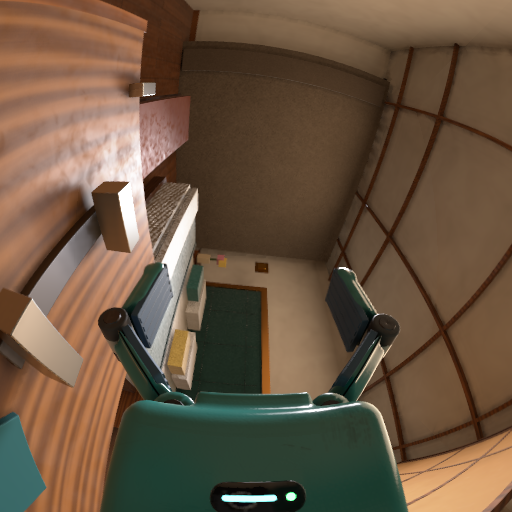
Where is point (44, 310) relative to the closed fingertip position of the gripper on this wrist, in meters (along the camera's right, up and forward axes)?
(-0.245, -0.048, 0.050)

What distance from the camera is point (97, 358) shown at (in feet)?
1.077

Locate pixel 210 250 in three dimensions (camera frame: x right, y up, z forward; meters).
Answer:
(-0.913, 0.110, 4.581)

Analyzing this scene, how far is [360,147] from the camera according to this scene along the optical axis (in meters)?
3.022

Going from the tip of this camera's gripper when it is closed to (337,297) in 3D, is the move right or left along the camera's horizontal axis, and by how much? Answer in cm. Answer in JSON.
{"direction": "right", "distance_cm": 4.9}

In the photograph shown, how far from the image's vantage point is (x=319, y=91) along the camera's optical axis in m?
2.521

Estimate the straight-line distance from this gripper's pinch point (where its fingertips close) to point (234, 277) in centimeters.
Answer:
401.9

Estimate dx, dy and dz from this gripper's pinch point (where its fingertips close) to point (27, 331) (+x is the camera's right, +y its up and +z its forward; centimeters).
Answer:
(-18.4, -4.6, -2.0)

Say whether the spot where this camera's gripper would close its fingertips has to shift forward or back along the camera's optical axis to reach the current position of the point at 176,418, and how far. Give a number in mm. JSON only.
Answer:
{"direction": "back", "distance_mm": 92}

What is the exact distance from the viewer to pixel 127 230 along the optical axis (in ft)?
1.042

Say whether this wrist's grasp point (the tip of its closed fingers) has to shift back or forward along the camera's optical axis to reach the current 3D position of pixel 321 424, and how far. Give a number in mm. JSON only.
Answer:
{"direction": "back", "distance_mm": 92}

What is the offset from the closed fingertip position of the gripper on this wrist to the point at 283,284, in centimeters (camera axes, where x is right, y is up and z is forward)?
(50.3, -50.2, 402.3)

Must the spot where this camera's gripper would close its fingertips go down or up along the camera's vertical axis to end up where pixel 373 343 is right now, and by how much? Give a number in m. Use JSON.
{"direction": "down", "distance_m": 0.020}

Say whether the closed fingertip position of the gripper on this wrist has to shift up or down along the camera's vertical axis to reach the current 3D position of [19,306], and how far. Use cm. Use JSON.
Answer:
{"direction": "down", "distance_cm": 2.6}

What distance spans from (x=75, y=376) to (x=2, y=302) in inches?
4.59

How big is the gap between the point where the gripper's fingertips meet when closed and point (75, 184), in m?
0.297

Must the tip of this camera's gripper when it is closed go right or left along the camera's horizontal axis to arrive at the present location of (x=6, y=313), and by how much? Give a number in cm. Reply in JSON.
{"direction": "left", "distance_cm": 20.2}

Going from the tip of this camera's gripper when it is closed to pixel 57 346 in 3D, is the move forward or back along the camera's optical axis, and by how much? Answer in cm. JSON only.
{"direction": "forward", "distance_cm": 1.9}

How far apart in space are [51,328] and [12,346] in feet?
0.164

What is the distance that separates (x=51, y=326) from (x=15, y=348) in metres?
0.048
